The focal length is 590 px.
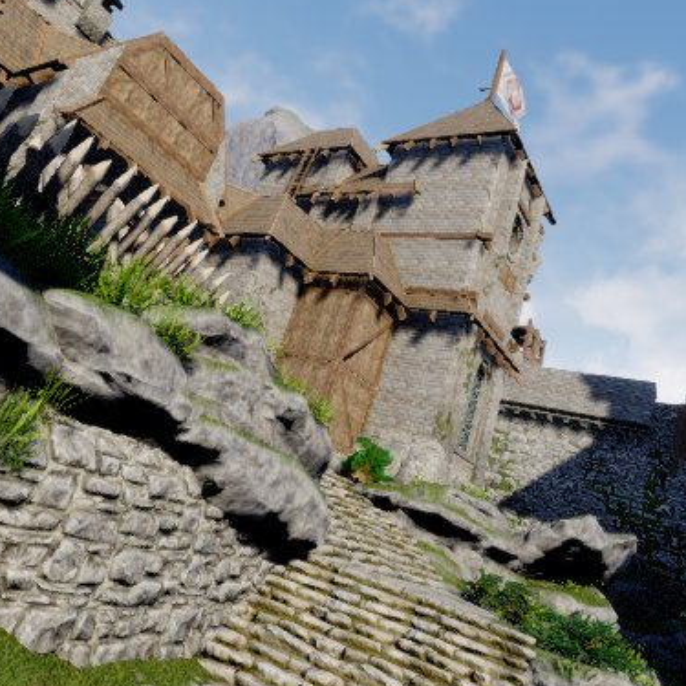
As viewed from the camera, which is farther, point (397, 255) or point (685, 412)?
point (685, 412)

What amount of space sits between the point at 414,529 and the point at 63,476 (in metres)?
14.9

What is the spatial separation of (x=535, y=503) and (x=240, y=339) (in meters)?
29.8

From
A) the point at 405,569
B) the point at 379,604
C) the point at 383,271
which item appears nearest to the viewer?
the point at 379,604

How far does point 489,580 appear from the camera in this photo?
17975mm

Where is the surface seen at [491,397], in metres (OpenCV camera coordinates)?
(6.61, 2.28, 26.63)

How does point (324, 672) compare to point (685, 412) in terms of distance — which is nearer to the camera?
point (324, 672)

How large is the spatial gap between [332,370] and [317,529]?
9841 mm

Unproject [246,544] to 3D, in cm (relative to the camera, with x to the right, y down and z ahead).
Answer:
(-182, 368, 1156)

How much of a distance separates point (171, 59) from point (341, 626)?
1648 centimetres

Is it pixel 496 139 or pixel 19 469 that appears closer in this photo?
pixel 19 469

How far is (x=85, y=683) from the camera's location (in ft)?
25.6

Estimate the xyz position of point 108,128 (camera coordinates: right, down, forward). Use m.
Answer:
(-6.56, -6.03, 15.72)

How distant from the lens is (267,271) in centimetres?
2266

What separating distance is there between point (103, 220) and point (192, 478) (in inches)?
772

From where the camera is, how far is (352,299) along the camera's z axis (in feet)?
75.1

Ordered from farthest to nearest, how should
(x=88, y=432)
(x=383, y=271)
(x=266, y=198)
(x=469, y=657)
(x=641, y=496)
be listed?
(x=641, y=496)
(x=266, y=198)
(x=383, y=271)
(x=469, y=657)
(x=88, y=432)

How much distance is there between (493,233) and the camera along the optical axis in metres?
24.5

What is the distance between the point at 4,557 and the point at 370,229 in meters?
23.2

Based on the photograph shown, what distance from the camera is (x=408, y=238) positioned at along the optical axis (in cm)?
2666

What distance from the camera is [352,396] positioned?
2306 cm

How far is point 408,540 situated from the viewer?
19.6m

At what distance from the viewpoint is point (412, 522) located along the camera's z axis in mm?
20431
